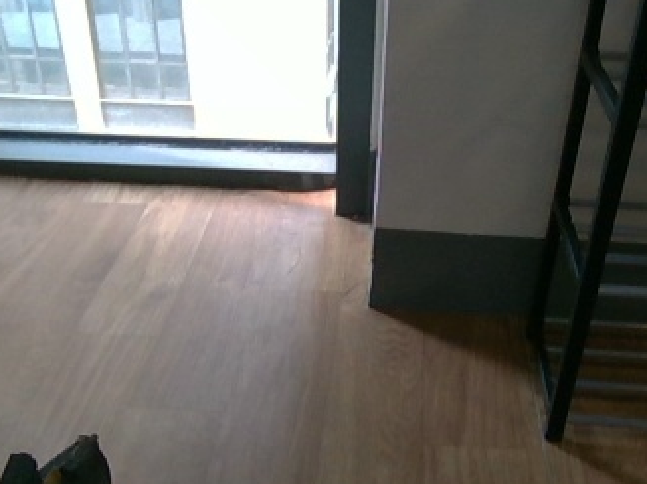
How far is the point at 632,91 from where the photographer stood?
0.572 meters

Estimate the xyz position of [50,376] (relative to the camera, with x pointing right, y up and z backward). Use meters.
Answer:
(-0.302, -0.150, -0.877)

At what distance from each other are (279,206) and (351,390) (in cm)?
44.7

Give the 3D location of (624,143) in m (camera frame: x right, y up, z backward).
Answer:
(0.228, 0.075, -0.596)

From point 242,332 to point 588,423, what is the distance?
1.328 feet

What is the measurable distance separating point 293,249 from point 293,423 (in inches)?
13.97

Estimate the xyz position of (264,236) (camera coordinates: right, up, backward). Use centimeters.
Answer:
(-8.4, 0.7, -114.4)

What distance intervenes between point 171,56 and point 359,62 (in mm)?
464

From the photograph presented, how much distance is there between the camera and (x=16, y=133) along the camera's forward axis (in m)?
1.479

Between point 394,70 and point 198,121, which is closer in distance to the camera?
point 394,70

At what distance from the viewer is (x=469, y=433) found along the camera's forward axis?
0.779 m

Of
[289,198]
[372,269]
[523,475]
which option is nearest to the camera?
[523,475]

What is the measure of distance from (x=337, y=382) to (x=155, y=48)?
848mm

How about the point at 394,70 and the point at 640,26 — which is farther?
the point at 394,70

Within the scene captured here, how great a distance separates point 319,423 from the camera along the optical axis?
31.39 inches

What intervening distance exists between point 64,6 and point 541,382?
1066 mm

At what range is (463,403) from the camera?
817mm

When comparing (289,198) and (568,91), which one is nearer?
(568,91)

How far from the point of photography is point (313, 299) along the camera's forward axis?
0.999 metres

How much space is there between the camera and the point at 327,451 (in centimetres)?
76.4

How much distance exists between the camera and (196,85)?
1486 millimetres

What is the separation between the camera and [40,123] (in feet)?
5.028

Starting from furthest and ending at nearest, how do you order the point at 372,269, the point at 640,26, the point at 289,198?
the point at 289,198 > the point at 372,269 > the point at 640,26
